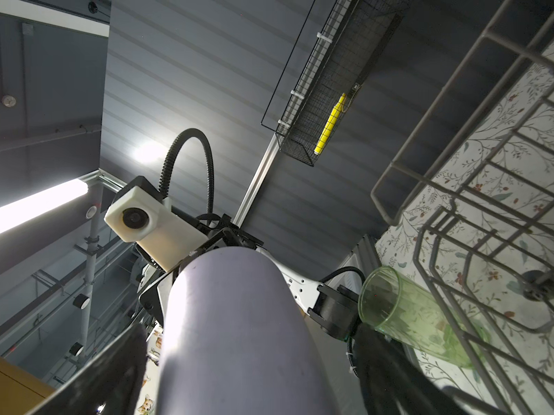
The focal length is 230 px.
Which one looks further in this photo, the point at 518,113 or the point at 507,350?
the point at 518,113

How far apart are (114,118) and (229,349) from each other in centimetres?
87.3

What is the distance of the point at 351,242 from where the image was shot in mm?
786

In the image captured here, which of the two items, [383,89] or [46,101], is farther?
[46,101]

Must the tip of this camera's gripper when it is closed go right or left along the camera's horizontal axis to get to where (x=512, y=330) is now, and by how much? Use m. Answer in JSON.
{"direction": "right", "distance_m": 0.297}

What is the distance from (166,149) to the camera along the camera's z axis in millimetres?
726

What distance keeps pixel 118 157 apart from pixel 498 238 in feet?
3.123

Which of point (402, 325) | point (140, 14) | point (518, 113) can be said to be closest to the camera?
point (402, 325)

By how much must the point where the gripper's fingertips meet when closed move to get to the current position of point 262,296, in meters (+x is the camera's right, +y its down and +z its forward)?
(0.005, -0.011, 0.010)

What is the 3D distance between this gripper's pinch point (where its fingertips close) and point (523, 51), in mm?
295

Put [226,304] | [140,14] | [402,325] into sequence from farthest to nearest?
[140,14] > [402,325] > [226,304]

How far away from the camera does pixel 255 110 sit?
64.3cm

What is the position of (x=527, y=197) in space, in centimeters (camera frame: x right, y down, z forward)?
(35.9, -1.3, 38.2)

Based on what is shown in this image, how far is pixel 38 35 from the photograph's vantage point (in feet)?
6.237

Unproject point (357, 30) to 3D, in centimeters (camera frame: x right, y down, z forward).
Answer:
(17.3, -36.1, 52.2)

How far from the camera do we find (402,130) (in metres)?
0.631

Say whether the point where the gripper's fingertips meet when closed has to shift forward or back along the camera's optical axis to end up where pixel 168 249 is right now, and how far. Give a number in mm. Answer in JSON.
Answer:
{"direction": "forward", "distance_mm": 110}

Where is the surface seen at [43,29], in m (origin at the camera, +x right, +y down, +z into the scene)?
(-2.194, -1.570, 1.910)

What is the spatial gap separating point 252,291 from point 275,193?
0.647m

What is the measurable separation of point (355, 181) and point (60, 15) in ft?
6.710

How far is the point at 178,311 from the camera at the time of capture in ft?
0.321

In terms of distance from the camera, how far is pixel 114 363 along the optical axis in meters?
0.065

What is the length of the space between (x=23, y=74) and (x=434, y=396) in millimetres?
3282

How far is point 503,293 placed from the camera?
1.149 ft

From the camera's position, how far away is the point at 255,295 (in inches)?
4.09

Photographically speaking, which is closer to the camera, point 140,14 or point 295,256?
point 140,14

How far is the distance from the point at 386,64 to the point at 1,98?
310.1 centimetres
